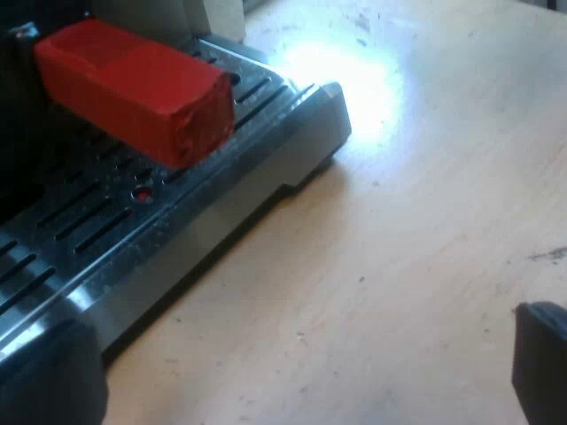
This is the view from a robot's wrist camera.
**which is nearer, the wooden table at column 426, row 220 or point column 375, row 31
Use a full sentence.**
The nearer to the camera, of the wooden table at column 426, row 220 and point column 375, row 31, is the wooden table at column 426, row 220.

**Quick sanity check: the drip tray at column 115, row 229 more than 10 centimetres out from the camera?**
Yes.

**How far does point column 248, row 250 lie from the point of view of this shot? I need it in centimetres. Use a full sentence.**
The z-distance from the camera to point column 248, row 250 is 33.4 centimetres.

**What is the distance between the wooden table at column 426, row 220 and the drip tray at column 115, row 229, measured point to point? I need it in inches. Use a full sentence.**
Taking depth into account, the wooden table at column 426, row 220 and the drip tray at column 115, row 229 are 7.5 inches apart.

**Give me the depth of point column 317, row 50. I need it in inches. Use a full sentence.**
The distance from the camera to point column 317, row 50 is 19.6 inches.

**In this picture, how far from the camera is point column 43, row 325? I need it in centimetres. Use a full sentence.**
Point column 43, row 325 is at a depth of 23.7 centimetres.

